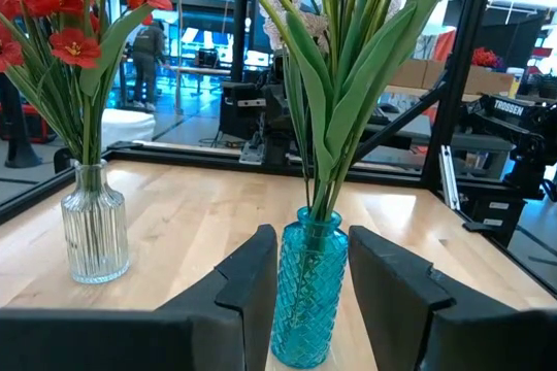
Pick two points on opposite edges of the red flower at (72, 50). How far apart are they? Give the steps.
Actual size ≈ 2.6 cm
Edge pixels: (66, 62), (83, 34)
Apparent size = √((83 − 66)² + (62 − 34)²) = 33 px
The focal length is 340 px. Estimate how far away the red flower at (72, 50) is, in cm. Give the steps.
Distance = focal length × actual size / apparent size = 340 × 2.6 / 33 = 26.8 cm
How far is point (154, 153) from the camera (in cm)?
77.4
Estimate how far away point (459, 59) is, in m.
0.686
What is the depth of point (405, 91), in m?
2.306
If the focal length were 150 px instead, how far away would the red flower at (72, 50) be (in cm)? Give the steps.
Distance = focal length × actual size / apparent size = 150 × 2.6 / 33 = 11.8 cm
